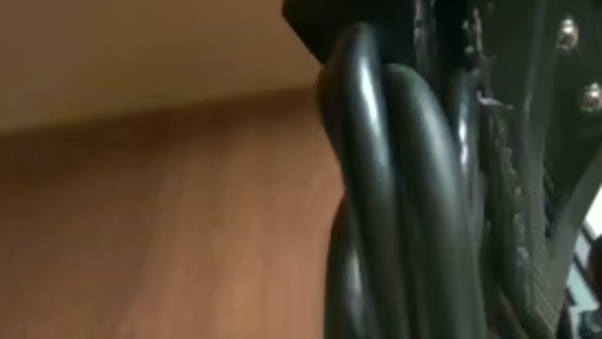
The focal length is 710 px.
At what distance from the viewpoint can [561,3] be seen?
13.9 centimetres

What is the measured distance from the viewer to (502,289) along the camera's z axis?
12.2cm

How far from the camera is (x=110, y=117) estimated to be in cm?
91.0

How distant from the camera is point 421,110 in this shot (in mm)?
82

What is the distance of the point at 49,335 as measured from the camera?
0.609 metres

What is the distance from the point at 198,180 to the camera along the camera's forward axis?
76.1cm

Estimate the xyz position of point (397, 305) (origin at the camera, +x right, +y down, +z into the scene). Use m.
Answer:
(0.010, 0.014, 0.075)

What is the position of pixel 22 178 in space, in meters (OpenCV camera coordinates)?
(-0.292, 0.008, 0.817)

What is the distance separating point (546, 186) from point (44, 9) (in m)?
0.788

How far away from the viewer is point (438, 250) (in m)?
0.075

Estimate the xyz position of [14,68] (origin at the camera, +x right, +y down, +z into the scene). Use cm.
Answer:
(-32.7, -11.8, 87.9)

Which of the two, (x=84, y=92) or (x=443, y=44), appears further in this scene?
(x=84, y=92)

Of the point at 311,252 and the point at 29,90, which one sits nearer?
the point at 311,252

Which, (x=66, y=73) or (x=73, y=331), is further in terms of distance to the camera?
(x=66, y=73)

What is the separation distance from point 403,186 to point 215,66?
2.706ft

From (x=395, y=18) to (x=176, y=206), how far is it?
592mm

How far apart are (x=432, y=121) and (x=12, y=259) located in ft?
2.241

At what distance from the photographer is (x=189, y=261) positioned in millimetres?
655

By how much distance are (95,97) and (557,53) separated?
0.821 metres

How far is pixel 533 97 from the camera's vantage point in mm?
132

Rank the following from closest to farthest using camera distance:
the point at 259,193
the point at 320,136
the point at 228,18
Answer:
the point at 259,193 < the point at 320,136 < the point at 228,18

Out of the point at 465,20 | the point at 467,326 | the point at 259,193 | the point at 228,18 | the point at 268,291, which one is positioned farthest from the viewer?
the point at 228,18
